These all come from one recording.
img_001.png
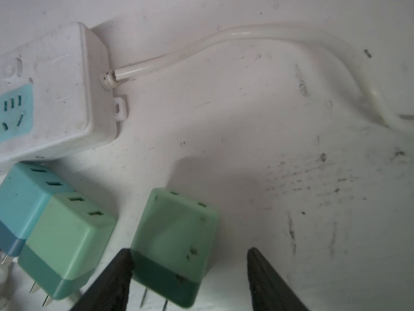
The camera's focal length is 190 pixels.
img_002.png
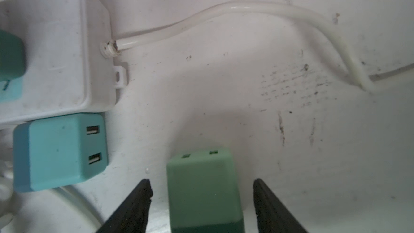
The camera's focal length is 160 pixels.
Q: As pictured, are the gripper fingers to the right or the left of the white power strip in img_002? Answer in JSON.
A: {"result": "right"}
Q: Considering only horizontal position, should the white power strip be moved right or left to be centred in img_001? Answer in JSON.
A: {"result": "right"}
